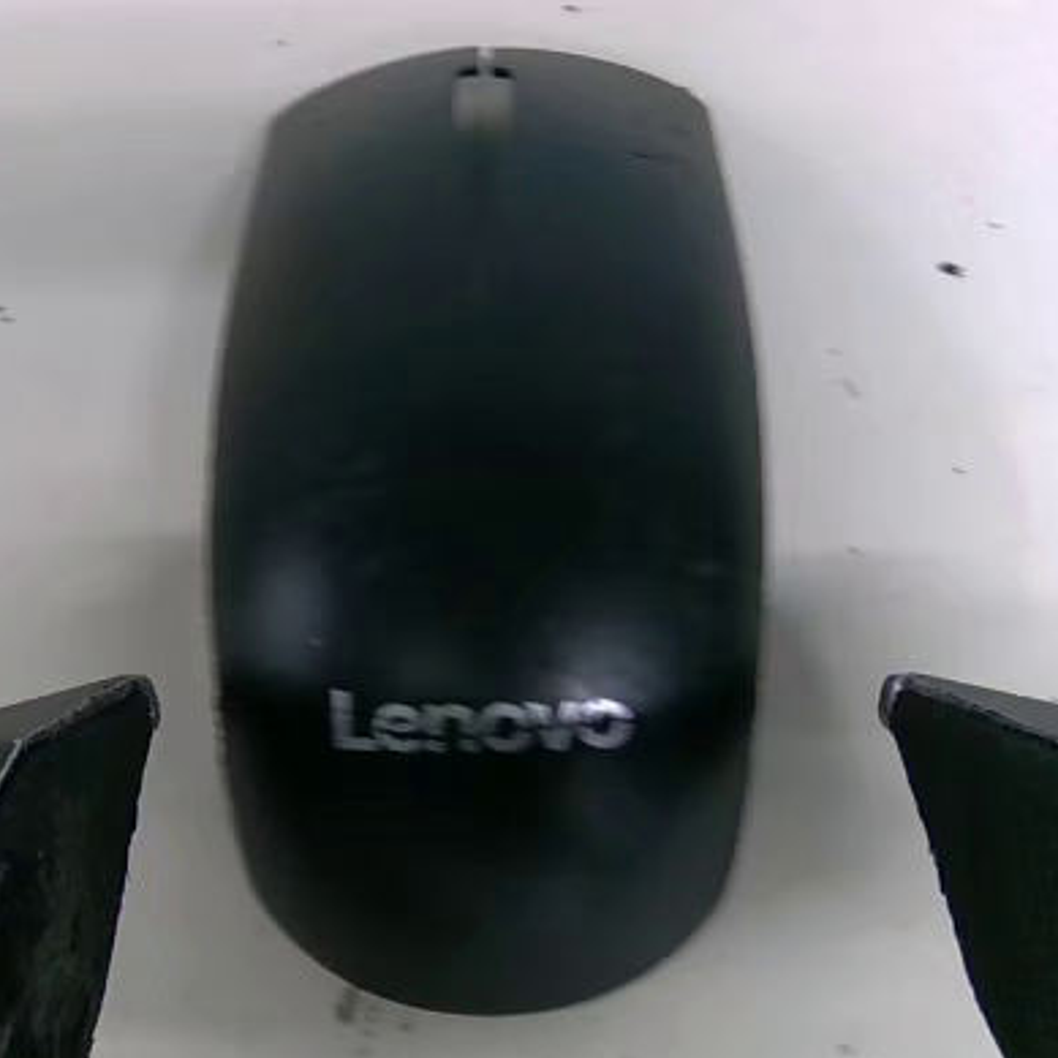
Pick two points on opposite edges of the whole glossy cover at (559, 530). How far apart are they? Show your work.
Actual size ≈ 5.3 cm
Endpoints: (210, 530), (762, 530)
Size in pixels = 762 − 210 = 552 px
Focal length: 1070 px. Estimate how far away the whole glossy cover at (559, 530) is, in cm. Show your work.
Depth = focal length × actual size / size in pixels = 1070 × 5.3 / 552 = 10.3 cm
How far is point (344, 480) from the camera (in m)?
0.10
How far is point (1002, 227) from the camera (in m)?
0.13
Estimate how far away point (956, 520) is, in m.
0.12
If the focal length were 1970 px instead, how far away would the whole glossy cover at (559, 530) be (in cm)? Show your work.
Depth = focal length × actual size / size in pixels = 1970 × 5.3 / 552 = 18.9 cm
